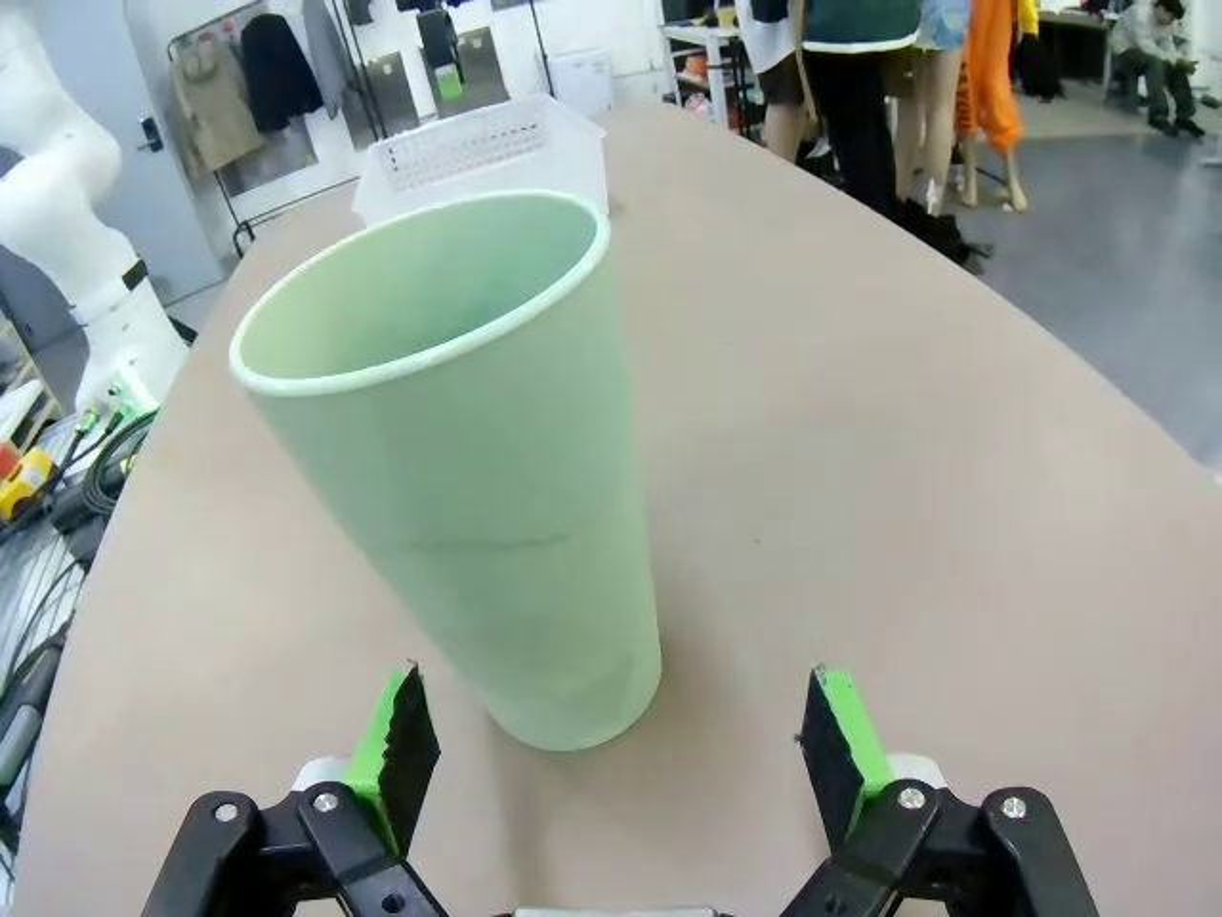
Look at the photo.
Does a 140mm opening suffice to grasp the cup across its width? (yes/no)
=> yes
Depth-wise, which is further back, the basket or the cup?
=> the basket
